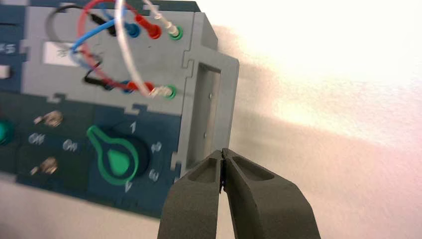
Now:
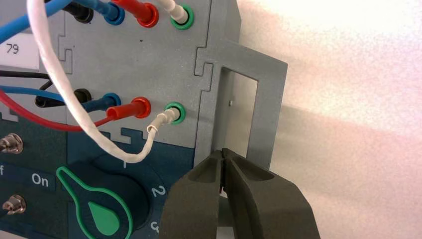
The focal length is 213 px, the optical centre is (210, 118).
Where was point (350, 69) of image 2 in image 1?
[294, 73]
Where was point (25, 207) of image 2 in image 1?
[56, 167]
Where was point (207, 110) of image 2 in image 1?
[189, 90]
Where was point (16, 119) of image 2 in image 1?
[57, 102]
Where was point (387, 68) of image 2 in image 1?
[319, 72]
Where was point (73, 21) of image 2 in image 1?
[107, 35]
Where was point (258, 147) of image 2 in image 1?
[223, 114]
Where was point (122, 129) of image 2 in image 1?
[133, 105]
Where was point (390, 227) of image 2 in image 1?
[332, 191]
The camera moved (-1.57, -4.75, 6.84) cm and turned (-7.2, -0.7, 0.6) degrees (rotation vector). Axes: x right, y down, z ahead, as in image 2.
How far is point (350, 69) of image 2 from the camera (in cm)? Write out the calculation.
In image 1: (294, 73)
Lens distortion: small
With the camera's turn undone = (294, 73) rotated by (7.2, 0.7, -0.6) degrees = (299, 43)
Parallax in x = 299 - 350 = -51 px
Pixels from centre = 299 - 210 = 89 px
Depth = (focal length * move right - pixels from centre * move ahead) / parallax = (213 * (-1.57) - 89 * 6.84) / (-51) = (-334.41 - 608.76) / (-51) = -943.17 / (-51) = 18.5 cm
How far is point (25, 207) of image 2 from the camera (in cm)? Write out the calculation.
In image 1: (56, 167)
Lens distortion: small
With the camera's turn undone = (56, 167) rotated by (7.2, 0.7, -0.6) degrees = (63, 141)
Parallax in y = 141 - 207 = -66 px
Pixels from centre = 141 - 118 = 23 px
Depth = (focal length * move down - pixels from centre * move ahead) / parallax = (213 * (-4.75) - 23 * 6.84) / (-66) = (-1011.75 - 157.32) / (-66) = -1169.07 / (-66) = 17.7 cm
